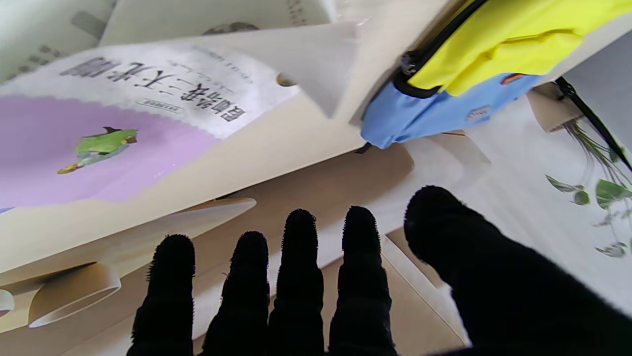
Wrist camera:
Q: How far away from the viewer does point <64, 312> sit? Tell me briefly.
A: The camera is 35.4 cm from point <64, 312>.
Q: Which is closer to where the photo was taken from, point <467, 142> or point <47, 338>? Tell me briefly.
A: Point <47, 338> sits closer.
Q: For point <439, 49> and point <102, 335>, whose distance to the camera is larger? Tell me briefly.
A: point <102, 335>
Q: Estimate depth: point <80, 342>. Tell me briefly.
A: Approximately 34.6 cm.
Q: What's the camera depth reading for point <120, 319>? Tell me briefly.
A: Approximately 36.2 cm.
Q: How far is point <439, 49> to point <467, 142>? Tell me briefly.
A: roughly 50.6 cm
